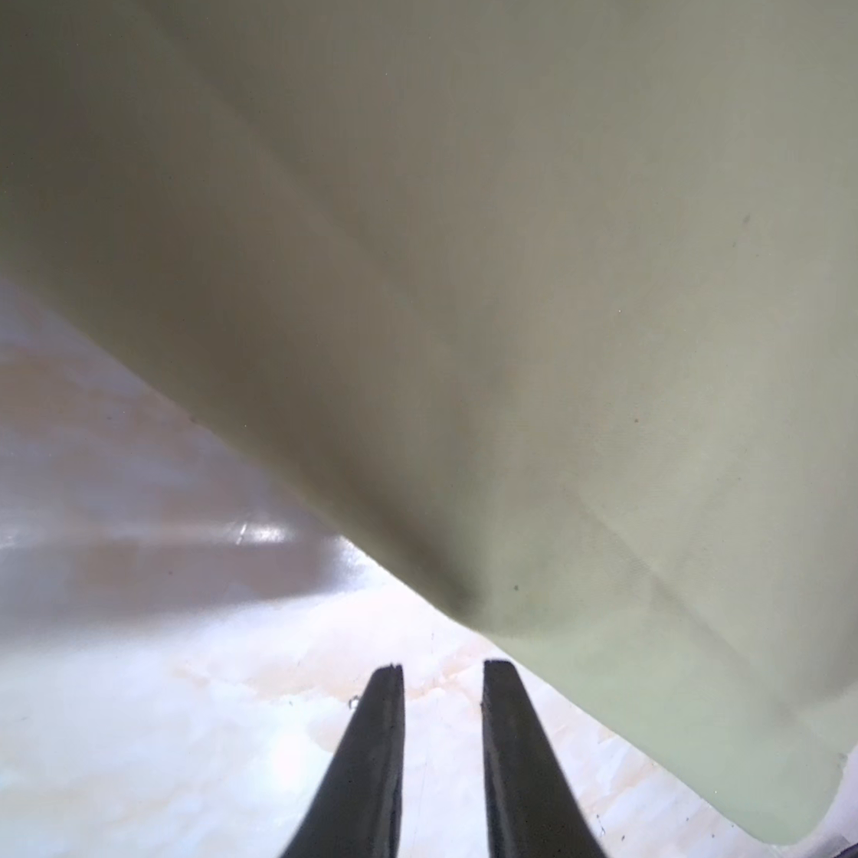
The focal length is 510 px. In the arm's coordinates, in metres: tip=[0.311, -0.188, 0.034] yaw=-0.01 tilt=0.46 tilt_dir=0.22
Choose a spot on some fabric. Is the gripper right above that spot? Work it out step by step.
Fabric: at (592, 261)
Spot straight below the gripper: (381, 604)
Error right in the image ≈ 0.041 m
Error up in the image ≈ 0.070 m
Image right, in the arm's axes = (cos(yaw), sin(yaw)) = (cos(-0.01), sin(-0.01)) = (1.000, -0.010)
Image up, in the arm's axes = (-sin(yaw), cos(yaw)) = (0.010, 1.000)
Move = error right × image right + error up × image up = 0.041 × (1.000, -0.010) + 0.070 × (0.010, 1.000) = (0.042, 0.070) m
New position = tip + move = (0.311, -0.188) + (0.042, 0.070) = (0.353, -0.118) m
Length of the move = √(0.042² + 0.070²) = 0.082 m
Lined up (within 0.02 m)? 0.082 ≥ 0.02, so no
